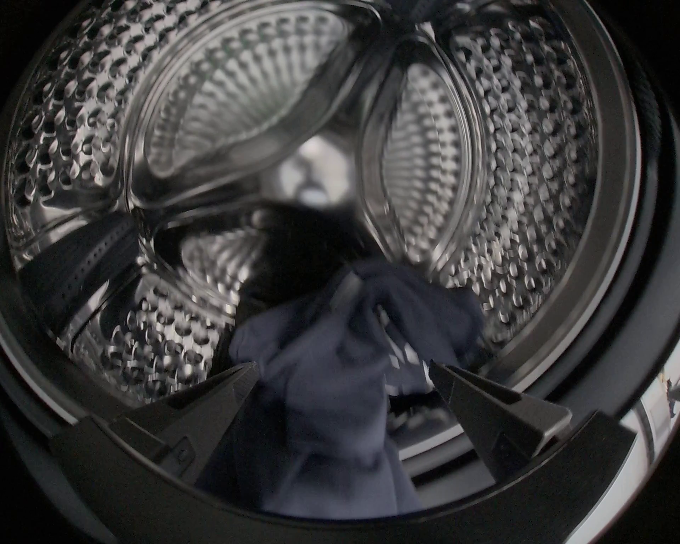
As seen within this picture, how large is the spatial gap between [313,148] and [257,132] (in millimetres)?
56

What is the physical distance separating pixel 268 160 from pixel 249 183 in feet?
0.099

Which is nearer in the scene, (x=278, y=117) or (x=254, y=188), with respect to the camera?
(x=278, y=117)

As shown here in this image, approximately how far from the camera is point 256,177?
0.160 m

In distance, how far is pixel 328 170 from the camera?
17.0 cm

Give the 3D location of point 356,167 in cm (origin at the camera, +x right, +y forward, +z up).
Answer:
(1.7, 17.1, 10.5)

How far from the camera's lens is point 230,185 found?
15.8 centimetres

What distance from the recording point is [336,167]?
0.557ft

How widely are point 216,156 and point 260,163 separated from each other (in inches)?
1.78

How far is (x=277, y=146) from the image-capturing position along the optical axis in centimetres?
14.8

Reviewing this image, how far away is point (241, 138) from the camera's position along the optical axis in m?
0.137

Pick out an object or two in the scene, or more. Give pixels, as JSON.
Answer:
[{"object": "drum", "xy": [234, 114]}, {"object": "garment", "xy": [334, 381]}]

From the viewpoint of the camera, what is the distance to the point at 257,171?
15.6 cm

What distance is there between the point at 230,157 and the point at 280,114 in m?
0.063

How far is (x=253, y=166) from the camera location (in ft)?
0.501

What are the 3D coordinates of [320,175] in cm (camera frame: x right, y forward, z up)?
(-1.9, 17.2, 9.6)
